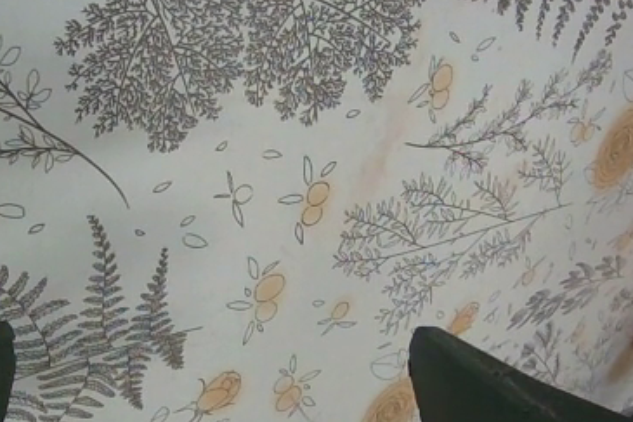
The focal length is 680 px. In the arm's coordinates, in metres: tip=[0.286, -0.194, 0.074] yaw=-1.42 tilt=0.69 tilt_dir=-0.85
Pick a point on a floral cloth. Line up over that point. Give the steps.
Floral cloth: at (217, 112)
Where the gripper would land: (97, 237)
Error right in the image ≈ 0.038 m
Error up in the image ≈ 0.030 m
Image right, in the arm's axes = (cos(yaw), sin(yaw)) = (cos(-1.42), sin(-1.42)) = (0.150, -0.989)
Image up, in the arm's axes = (-sin(yaw), cos(yaw)) = (0.989, 0.150)
Move = error right · image right + error up · image up = 0.038 · (0.150, -0.989) + 0.030 · (0.989, 0.150) = (0.035, -0.033) m
Target = tip + move = (0.286, -0.194) + (0.035, -0.033) = (0.321, -0.227) m
Length of the move = √(0.035² + (-0.033)²) = 0.048 m
Lined up to begin with (within 0.02 m)? 0.048 ≥ 0.02, so no
